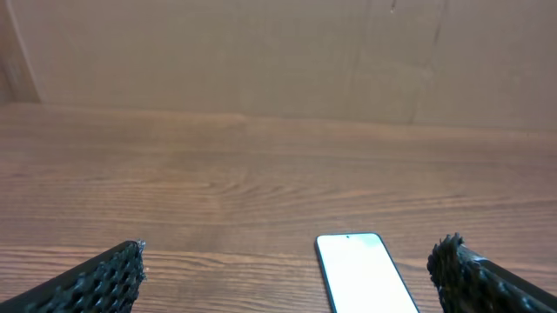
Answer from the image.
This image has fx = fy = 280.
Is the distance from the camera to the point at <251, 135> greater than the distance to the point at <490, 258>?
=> yes
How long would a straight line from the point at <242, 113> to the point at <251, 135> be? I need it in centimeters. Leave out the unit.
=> 10.6
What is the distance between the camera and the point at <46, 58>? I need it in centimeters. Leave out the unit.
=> 57.5
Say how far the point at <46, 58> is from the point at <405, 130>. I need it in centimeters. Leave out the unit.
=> 76.1
